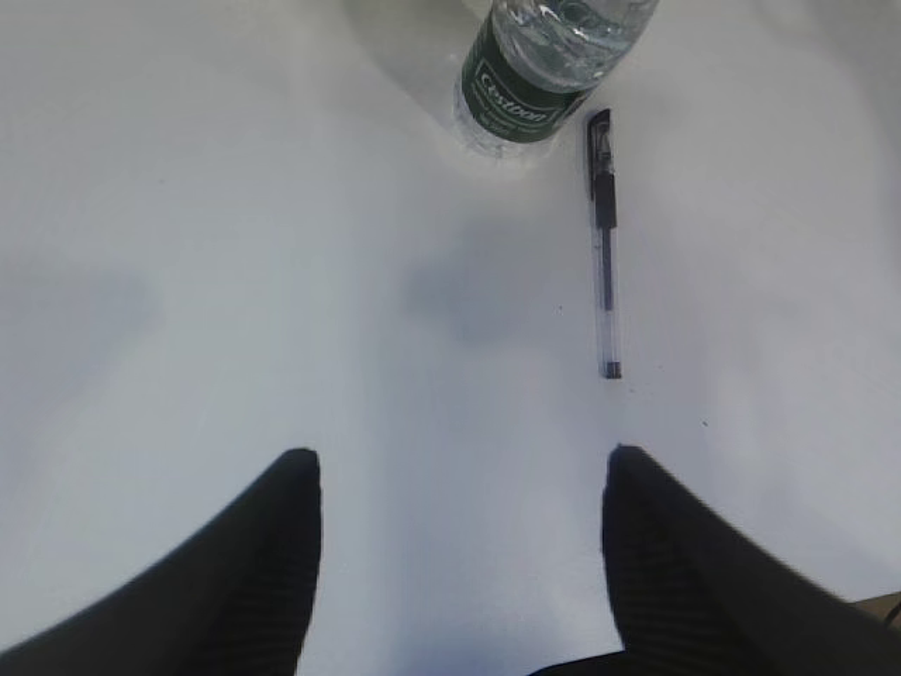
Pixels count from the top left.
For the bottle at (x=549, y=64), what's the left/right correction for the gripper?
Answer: Probably 3.8 centimetres to the right.
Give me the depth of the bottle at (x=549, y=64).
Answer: I'd say 28.9 centimetres.
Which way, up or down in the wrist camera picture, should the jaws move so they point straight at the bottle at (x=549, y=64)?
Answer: Up from the camera's view.
